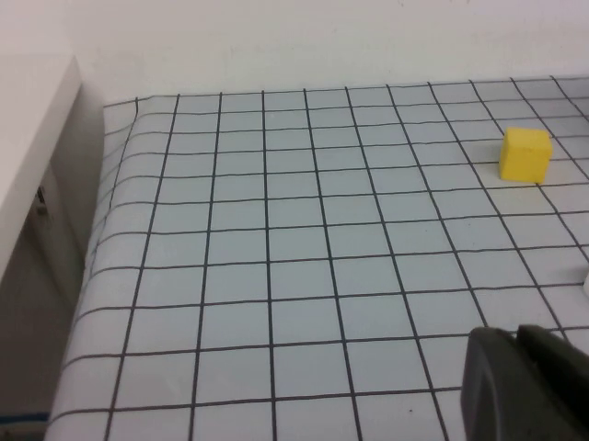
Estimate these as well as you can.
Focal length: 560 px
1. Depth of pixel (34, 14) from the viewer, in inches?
About 25.0 inches from the camera.
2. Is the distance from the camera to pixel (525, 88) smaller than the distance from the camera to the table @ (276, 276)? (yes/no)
no
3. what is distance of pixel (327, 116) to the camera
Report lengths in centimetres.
Pixel (327, 116) sits about 66.5 centimetres away.
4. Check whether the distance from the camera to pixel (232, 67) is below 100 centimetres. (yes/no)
yes
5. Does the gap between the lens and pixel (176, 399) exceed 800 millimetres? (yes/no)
no
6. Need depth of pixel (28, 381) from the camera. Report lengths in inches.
Approximately 39.5 inches.
